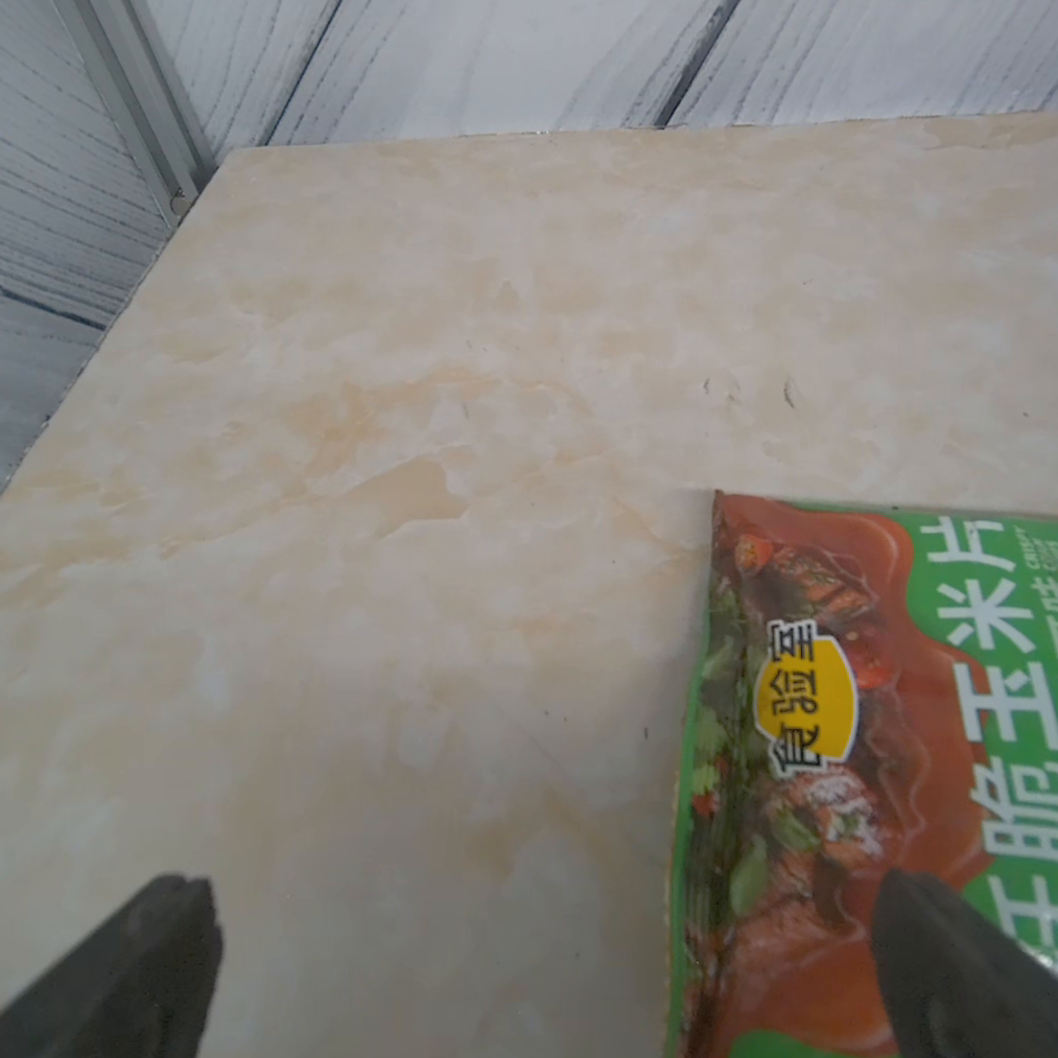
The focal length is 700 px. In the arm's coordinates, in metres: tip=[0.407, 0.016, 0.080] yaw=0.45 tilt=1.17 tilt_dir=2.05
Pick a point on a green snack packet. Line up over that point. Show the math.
Green snack packet: pixel (1015, 784)
Going straight down, the gripper lands at: (543, 966)
Offset right in the image ≈ 0.088 m
Offset up in the image ≈ 0.020 m
Image right, in the arm's axes = (cos(yaw), sin(yaw)) = (cos(0.45), sin(0.45)) = (0.900, 0.435)
Image up, in the arm's axes = (-sin(yaw), cos(yaw)) = (-0.435, 0.900)
Move = offset right * image right + offset up * image up = 0.088 * (0.900, 0.435) + 0.020 * (-0.435, 0.900) = (0.070, 0.056) m
Target = tip + move = (0.407, 0.016) + (0.070, 0.056) = (0.477, 0.072) m
Length of the move = sqrt(0.070^2 + 0.056^2) = 0.090 m
Lined up to begin with (within 0.02 m)? 0.090 >= 0.02, so no
